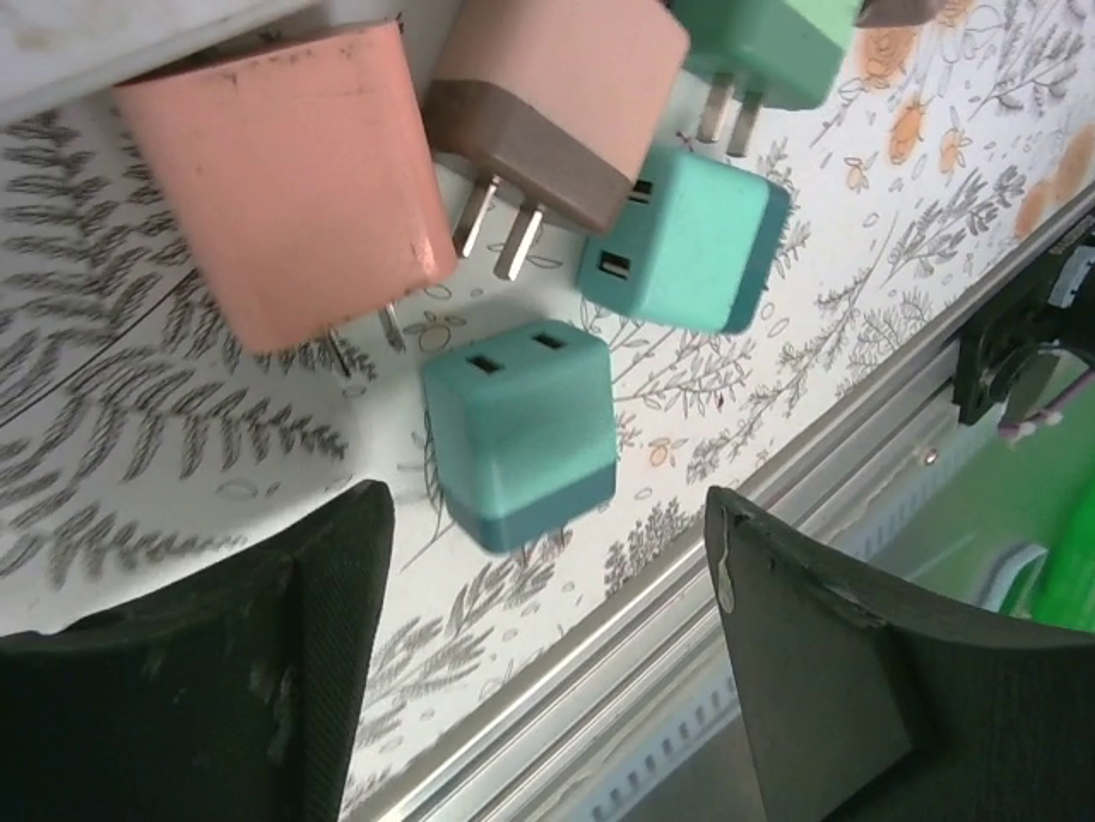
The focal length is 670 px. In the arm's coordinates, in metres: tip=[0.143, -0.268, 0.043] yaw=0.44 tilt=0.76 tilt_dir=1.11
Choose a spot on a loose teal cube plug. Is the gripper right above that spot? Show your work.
Loose teal cube plug: pixel (519, 428)
Spot straight below the gripper: (525, 481)
Offset right in the picture ≈ -0.001 m
Offset up in the picture ≈ 0.014 m
Picture right, in the arm's axes = (cos(yaw), sin(yaw)) = (cos(0.44), sin(0.44)) = (0.905, 0.426)
Picture up, in the arm's axes = (-sin(yaw), cos(yaw)) = (-0.426, 0.905)
Move = offset right × picture right + offset up × picture up = -0.001 × (0.905, 0.426) + 0.014 × (-0.426, 0.905) = (-0.007, 0.012) m
Goal = tip + move = (0.143, -0.268) + (-0.007, 0.012) = (0.136, -0.256) m
Distance to move = √((-0.007)² + 0.012²) = 0.014 m
Lined up (within 0.02 m)? 0.014 < 0.02, so yes
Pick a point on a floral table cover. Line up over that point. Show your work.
Floral table cover: pixel (154, 428)
Spot straight below the gripper: (525, 481)
Offset right in the picture ≈ -0.069 m
Offset up in the picture ≈ 0.023 m
Picture right, in the arm's axes = (cos(yaw), sin(yaw)) = (cos(0.44), sin(0.44)) = (0.905, 0.426)
Picture up, in the arm's axes = (-sin(yaw), cos(yaw)) = (-0.426, 0.905)
Move = offset right × picture right + offset up × picture up = -0.069 × (0.905, 0.426) + 0.023 × (-0.426, 0.905) = (-0.072, -0.009) m
Goal = tip + move = (0.143, -0.268) + (-0.072, -0.009) = (0.071, -0.277) m
Distance to move = √((-0.072)² + (-0.009)²) = 0.073 m
Lined up already (within 0.02 m)? 0.073 ≥ 0.02, so no
